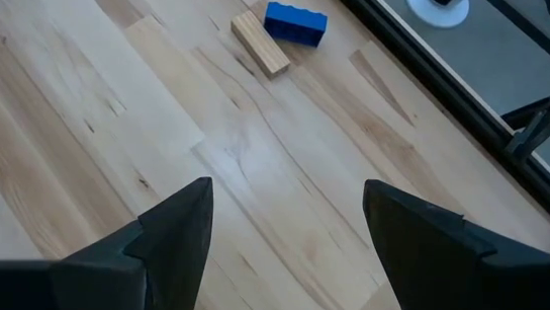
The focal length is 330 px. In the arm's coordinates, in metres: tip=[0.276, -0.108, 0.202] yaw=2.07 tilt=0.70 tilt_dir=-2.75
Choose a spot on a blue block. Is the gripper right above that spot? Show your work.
Blue block: pixel (297, 25)
Where the gripper would land: (251, 230)
Error right in the image: about 0.044 m
Error up in the image: about 0.202 m
Image right, in the arm's axes = (cos(yaw), sin(yaw)) = (cos(2.07), sin(2.07)) = (-0.479, 0.878)
Image up, in the arm's axes = (-sin(yaw), cos(yaw)) = (-0.878, -0.479)
Move = error right * image right + error up * image up = 0.044 * (-0.479, 0.878) + 0.202 * (-0.878, -0.479) = (-0.198, -0.058) m
Target = tip + move = (0.276, -0.108) + (-0.198, -0.058) = (0.078, -0.166) m
Length of the move = sqrt((-0.198)^2 + (-0.058)^2) = 0.206 m
Lined up (within 0.02 m)? 0.206 >= 0.02, so no
